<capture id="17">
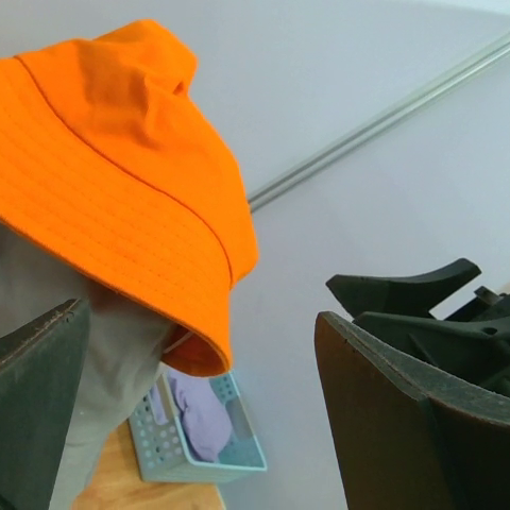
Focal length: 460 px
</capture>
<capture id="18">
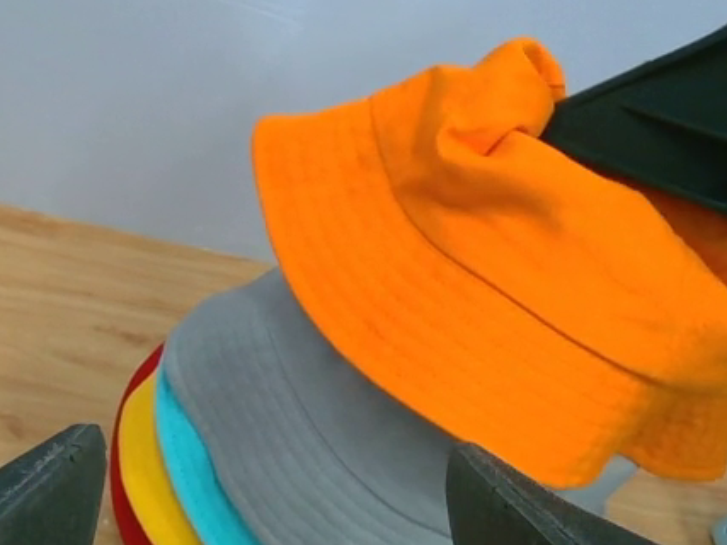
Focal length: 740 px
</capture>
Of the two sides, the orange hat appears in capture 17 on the left.
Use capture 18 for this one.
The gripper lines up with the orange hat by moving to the right.
